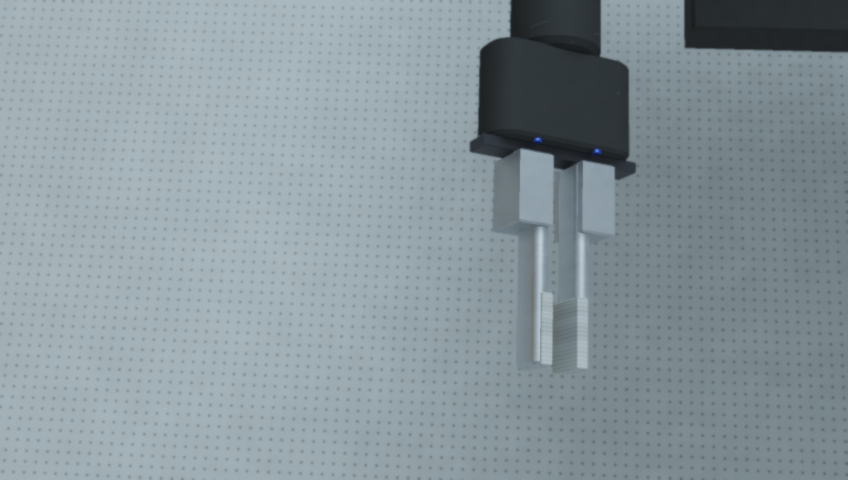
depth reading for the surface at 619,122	2.1 feet
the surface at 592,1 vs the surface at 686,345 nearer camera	The surface at 592,1
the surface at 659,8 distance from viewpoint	4.6 feet
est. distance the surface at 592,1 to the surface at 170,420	2.7 feet
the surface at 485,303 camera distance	4.4 feet
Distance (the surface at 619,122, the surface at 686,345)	2.3 feet
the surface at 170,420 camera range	4.3 feet
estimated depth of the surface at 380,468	4.2 feet
